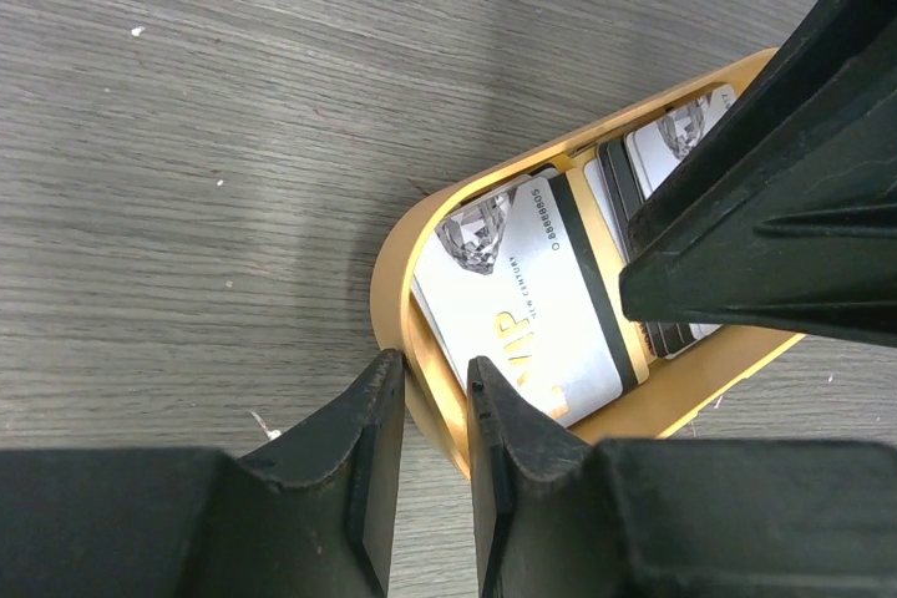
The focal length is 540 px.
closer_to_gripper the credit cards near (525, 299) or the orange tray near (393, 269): the orange tray
